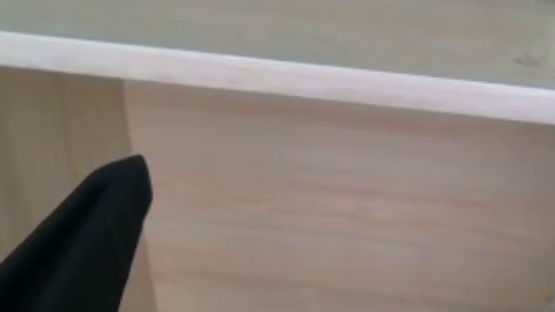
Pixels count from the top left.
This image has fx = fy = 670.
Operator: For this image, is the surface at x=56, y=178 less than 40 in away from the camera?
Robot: Yes.
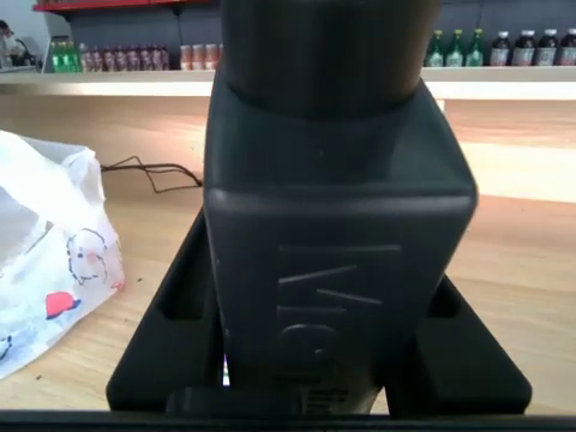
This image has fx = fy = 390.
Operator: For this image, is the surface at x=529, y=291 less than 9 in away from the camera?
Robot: No.
